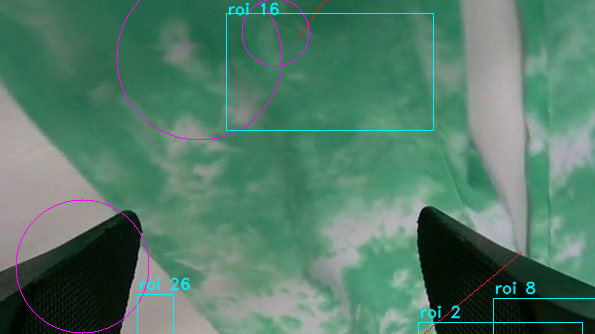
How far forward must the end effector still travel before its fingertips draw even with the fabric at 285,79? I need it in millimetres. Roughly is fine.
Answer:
56 mm.
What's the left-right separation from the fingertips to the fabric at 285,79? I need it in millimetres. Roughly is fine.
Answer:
Right by 4 mm.
